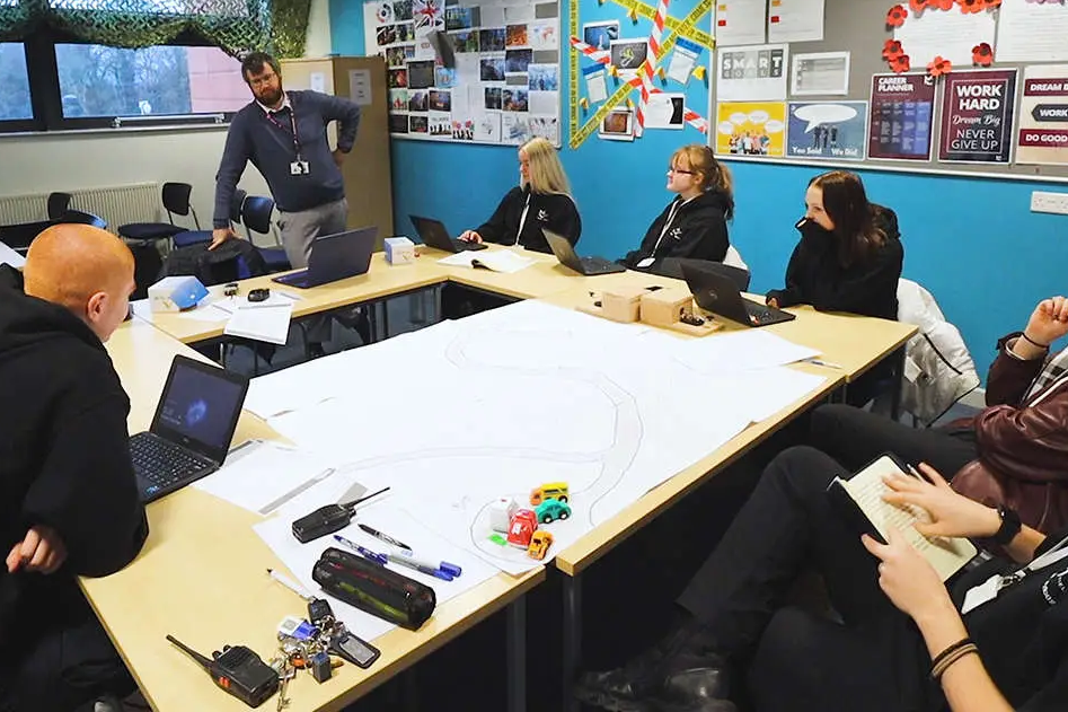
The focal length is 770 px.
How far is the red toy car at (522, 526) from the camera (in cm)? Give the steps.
Edges: (522, 508), (522, 549)
Actual size ≈ 7.0 cm
Size in pixels = 549 − 508 = 41 px
Depth = focal length × actual size / size in pixels = 770 × 7.0 / 41 = 131.5 cm
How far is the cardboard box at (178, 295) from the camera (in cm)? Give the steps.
Edges: (148, 295), (208, 292)
Actual size ≈ 20.6 cm
Size in pixels = √((208 − 148)² + (295 − 292)²) = 60 px
Depth = focal length × actual size / size in pixels = 770 × 20.6 / 60 = 264.4 cm
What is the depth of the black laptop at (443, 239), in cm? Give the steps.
Edges: (409, 216), (485, 248)
Actual size ≈ 40.5 cm
Size in pixels = √((485 − 409)² + (248 − 216)²) = 82 px
Depth = focal length × actual size / size in pixels = 770 × 40.5 / 82 = 380.3 cm
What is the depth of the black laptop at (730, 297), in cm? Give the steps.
Edges: (682, 274), (794, 315)
Actual size ≈ 39.7 cm
Size in pixels = √((794 − 682)² + (315 − 274)²) = 119 px
Depth = focal length × actual size / size in pixels = 770 × 39.7 / 119 = 256.9 cm
